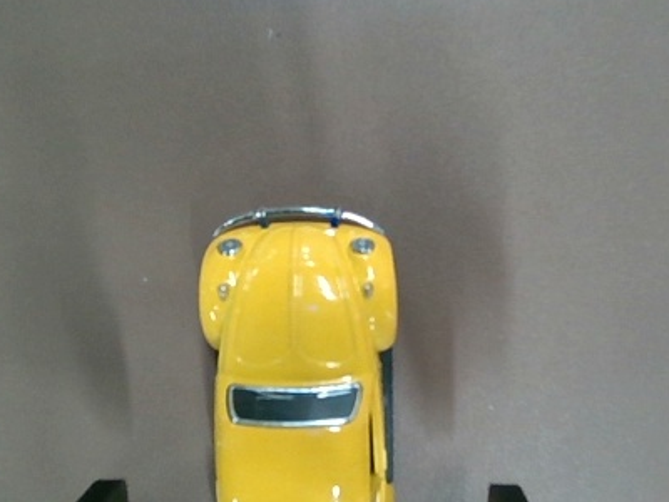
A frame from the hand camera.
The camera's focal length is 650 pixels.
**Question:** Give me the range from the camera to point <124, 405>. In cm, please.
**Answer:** Around 17.7 cm.

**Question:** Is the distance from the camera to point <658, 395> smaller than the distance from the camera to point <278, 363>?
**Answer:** No.

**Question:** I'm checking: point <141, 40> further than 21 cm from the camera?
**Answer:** No.

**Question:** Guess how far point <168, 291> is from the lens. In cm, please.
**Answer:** Around 17.1 cm.

